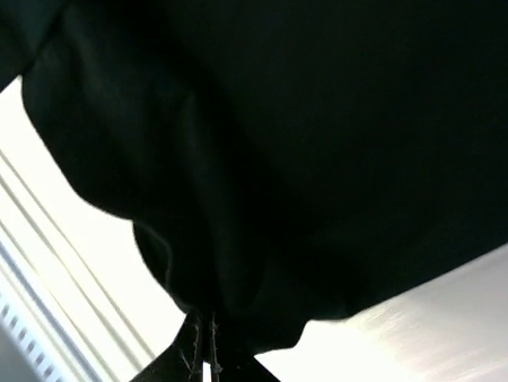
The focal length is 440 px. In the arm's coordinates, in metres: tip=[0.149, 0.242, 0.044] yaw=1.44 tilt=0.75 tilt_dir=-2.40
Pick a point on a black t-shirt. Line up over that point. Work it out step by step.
Black t-shirt: at (327, 131)
Where the gripper would land: (220, 308)
Gap right in the picture ~ 0.021 m
Gap up in the picture ~ 0.058 m
Picture right, in the arm's axes = (cos(yaw), sin(yaw)) = (cos(1.44), sin(1.44)) = (0.130, 0.991)
Picture up, in the arm's axes = (-sin(yaw), cos(yaw)) = (-0.991, 0.130)
Move = gap right * picture right + gap up * picture up = 0.021 * (0.130, 0.991) + 0.058 * (-0.991, 0.130) = (-0.055, 0.028) m
New position = tip + move = (0.149, 0.242) + (-0.055, 0.028) = (0.094, 0.270) m
Distance to move = sqrt((-0.055)**2 + 0.028**2) = 0.062 m
Already lined up (within 0.02 m)? 0.062 >= 0.02, so no
